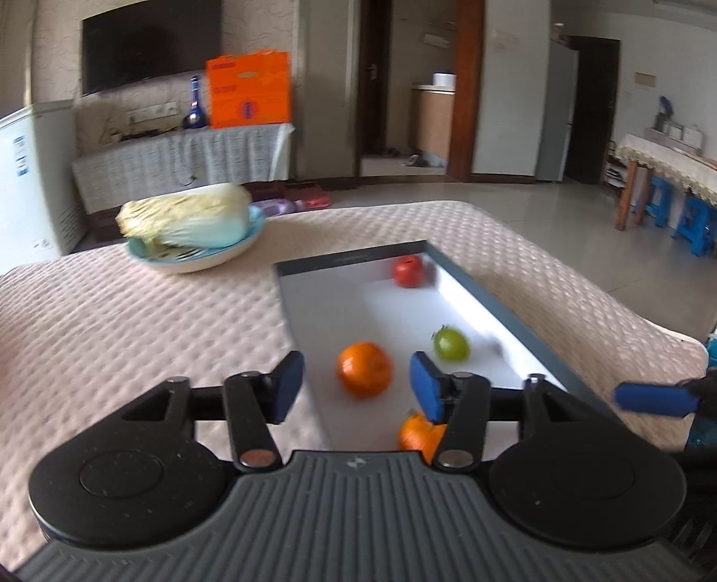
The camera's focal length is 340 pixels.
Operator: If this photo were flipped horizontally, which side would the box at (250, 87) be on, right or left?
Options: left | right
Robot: right
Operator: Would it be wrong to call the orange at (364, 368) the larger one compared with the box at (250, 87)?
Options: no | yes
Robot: yes
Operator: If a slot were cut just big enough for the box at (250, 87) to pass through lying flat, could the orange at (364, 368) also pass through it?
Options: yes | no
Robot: yes
